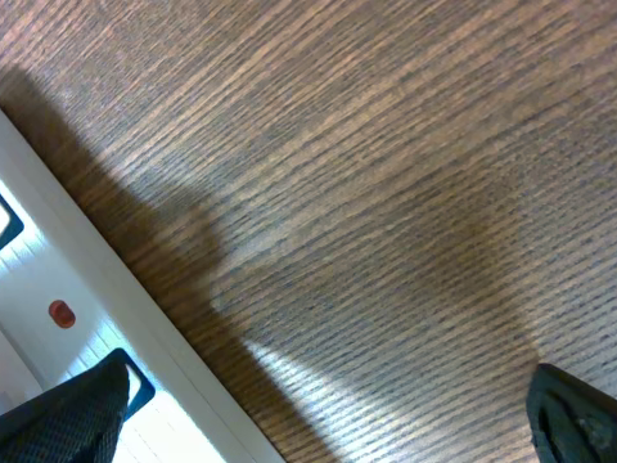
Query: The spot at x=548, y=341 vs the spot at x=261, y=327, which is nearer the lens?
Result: the spot at x=548, y=341
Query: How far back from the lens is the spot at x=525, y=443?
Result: 0.099m
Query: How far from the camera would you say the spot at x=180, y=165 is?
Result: 0.116m
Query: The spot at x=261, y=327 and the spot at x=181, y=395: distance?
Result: 0.026m
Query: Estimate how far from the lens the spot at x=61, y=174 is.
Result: 0.128m
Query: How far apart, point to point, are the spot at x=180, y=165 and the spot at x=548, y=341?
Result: 0.103m
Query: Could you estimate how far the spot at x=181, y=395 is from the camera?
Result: 0.104m
